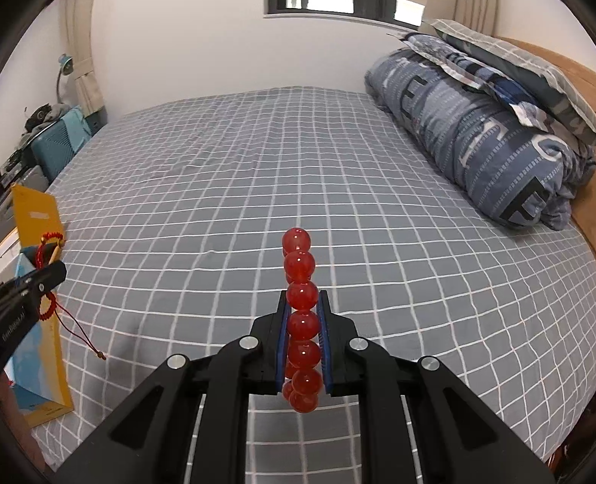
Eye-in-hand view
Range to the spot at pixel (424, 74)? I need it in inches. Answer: 19.7 in.
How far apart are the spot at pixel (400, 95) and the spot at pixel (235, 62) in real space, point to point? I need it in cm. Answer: 72.5 cm.
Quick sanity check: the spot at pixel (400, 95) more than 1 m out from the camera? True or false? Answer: False.
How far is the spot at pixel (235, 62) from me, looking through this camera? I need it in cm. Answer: 79.1 cm.
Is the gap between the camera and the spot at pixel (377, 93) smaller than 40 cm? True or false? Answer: False.
